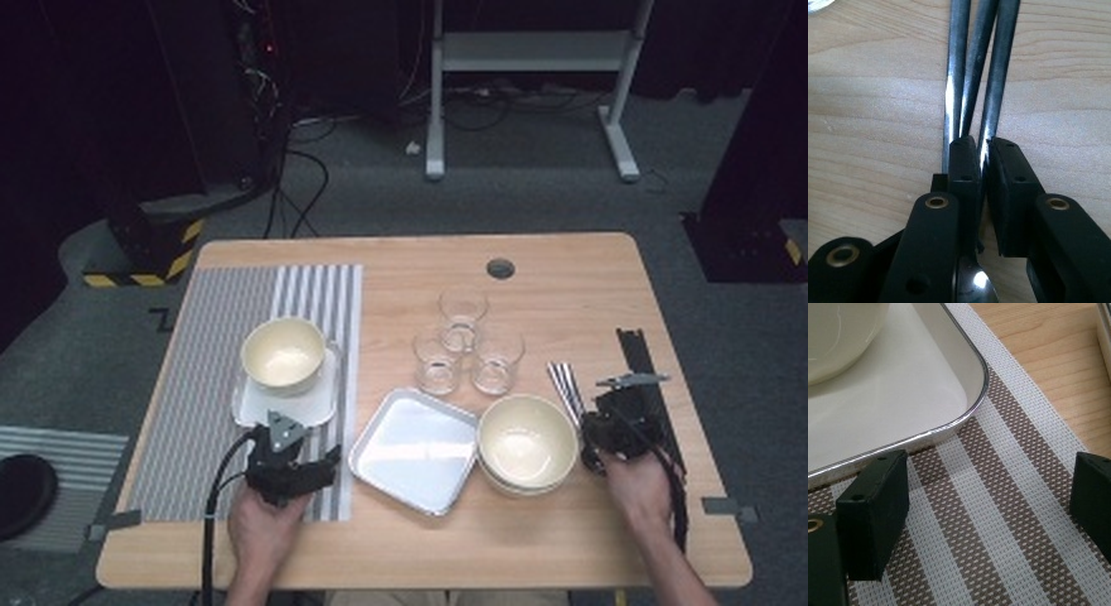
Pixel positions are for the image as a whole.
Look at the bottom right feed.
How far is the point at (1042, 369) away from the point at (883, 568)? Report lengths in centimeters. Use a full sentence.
Taking depth into account, the point at (1042, 369) and the point at (883, 568) are 12.2 centimeters apart.
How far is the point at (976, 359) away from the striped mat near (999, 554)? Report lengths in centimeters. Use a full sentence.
Taking depth into account, the point at (976, 359) and the striped mat near (999, 554) are 8.1 centimeters apart.
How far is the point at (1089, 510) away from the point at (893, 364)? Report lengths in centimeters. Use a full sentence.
Taking depth into account, the point at (1089, 510) and the point at (893, 364) are 11.5 centimeters apart.
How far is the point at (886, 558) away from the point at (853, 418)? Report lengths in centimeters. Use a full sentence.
Taking depth into account, the point at (886, 558) and the point at (853, 418) are 7.4 centimeters apart.
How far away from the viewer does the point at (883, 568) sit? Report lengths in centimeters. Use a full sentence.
In this image, the depth of the point at (883, 568) is roughly 6.9 centimeters.
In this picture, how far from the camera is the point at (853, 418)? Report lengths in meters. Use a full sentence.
The distance between the lens and the point at (853, 418) is 0.125 meters.
